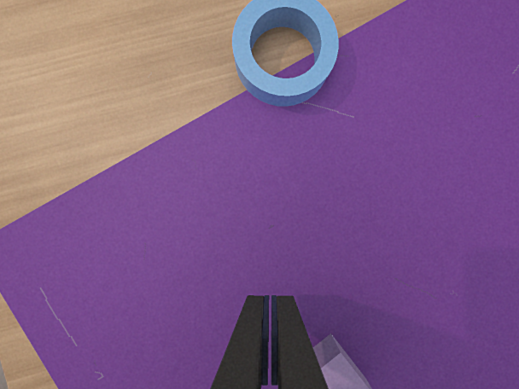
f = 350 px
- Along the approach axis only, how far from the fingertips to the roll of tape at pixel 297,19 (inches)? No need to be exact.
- 1 in
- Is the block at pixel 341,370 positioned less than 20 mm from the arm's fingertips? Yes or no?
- no
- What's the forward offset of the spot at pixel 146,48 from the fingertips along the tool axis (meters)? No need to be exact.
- 0.04 m
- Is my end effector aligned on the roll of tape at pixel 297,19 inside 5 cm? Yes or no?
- no
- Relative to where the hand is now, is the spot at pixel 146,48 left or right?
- left
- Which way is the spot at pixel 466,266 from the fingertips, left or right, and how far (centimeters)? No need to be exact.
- right by 10 cm
